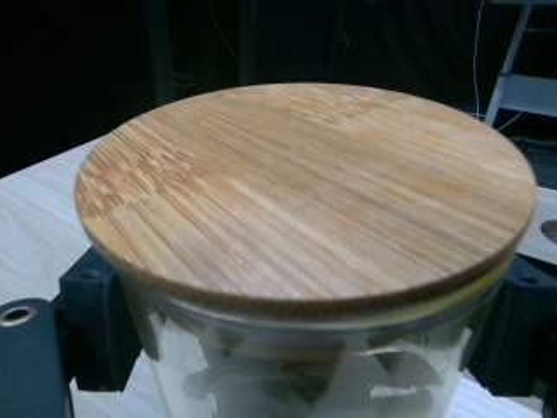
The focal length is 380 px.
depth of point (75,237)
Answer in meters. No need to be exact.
0.33 m

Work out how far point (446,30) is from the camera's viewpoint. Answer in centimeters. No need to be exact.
184 cm

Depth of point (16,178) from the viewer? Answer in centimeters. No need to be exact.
42 cm

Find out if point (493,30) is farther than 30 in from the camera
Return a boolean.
true

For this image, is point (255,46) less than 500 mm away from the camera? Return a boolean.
true

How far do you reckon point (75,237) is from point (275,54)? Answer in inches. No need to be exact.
58 in

